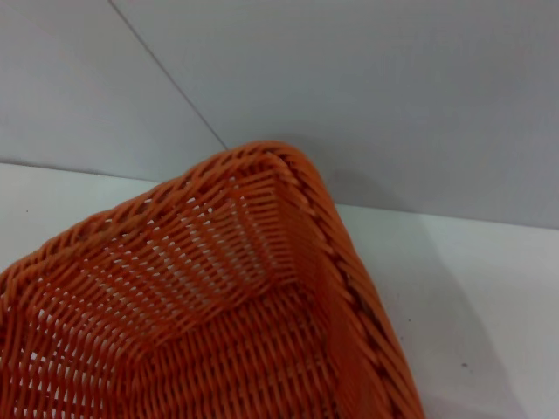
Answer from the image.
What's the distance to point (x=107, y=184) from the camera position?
Roughly 0.459 metres from the viewpoint.

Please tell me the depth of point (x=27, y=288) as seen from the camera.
Around 0.294 metres.

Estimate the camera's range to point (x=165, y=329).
It's about 0.338 metres away.

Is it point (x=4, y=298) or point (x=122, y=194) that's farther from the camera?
Point (x=122, y=194), I'd say.

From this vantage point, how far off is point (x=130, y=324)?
The depth is 0.332 metres.

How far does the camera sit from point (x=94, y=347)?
Maybe 0.325 metres.

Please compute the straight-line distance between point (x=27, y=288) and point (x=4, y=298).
They're about 0.012 metres apart.

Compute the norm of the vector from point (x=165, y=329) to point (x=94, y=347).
Somewhere around 0.043 metres.

